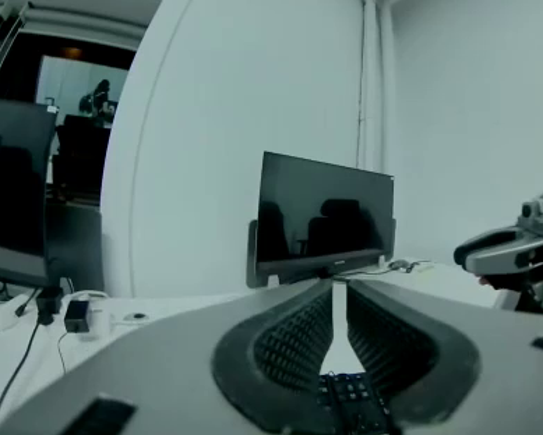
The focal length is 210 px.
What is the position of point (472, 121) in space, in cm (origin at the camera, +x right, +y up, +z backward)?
(104.9, 47.9, -70.1)

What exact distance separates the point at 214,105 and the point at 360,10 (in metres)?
1.281

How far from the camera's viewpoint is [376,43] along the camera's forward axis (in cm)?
99.5

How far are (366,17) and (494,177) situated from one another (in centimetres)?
130.2

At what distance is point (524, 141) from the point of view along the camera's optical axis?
485 mm

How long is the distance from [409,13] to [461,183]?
4.695 feet

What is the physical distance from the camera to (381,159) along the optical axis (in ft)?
3.505

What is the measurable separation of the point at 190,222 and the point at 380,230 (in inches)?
29.24

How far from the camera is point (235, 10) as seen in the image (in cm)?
65.5

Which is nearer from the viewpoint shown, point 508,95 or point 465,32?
point 508,95

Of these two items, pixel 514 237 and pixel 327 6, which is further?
pixel 327 6

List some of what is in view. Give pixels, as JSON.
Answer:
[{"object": "keyboard", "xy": [355, 406]}]

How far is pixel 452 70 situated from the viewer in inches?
28.83

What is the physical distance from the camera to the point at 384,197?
814 millimetres

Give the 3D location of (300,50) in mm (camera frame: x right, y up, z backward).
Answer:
(96, 787, -804)

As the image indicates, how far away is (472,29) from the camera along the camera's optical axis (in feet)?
1.804

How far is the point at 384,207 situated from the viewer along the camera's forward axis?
0.821 metres

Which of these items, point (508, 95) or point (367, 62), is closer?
point (508, 95)
